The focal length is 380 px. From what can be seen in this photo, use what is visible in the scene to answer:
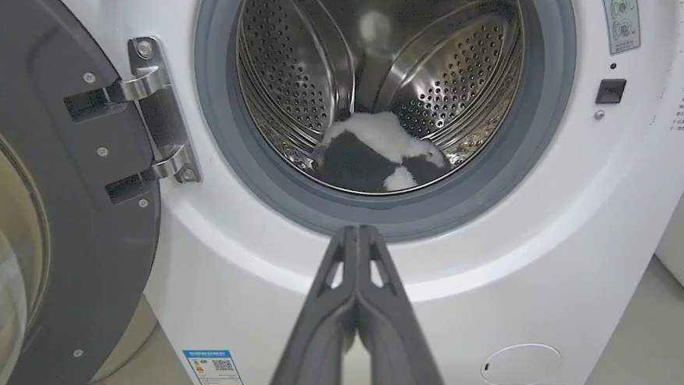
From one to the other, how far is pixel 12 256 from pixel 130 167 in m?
0.119

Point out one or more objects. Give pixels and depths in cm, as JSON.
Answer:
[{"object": "plush toy", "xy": [379, 162], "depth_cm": 59.5}]

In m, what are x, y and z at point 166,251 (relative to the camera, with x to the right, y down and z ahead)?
(-0.204, 0.069, 0.446)

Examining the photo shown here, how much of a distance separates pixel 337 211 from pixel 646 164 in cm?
32.2

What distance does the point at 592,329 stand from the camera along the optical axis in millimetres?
477

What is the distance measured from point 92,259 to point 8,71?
15.9 centimetres

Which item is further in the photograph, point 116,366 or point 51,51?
point 116,366

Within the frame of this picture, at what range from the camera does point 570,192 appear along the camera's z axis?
394mm

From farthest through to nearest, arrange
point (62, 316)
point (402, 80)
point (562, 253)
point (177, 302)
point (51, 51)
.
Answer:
point (402, 80) > point (177, 302) > point (562, 253) > point (62, 316) > point (51, 51)

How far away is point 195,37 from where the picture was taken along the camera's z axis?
346 mm

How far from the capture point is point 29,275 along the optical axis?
0.283 metres

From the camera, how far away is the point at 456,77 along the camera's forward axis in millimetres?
726

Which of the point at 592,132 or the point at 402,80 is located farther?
the point at 402,80

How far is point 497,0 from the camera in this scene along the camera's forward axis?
2.130ft

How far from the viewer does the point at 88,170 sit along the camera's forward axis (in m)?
0.317

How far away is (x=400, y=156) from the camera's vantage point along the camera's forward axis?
60.5 cm

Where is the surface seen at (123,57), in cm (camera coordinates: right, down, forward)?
(-19.2, -11.8, 34.8)

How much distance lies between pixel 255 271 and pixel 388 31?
48.3 centimetres
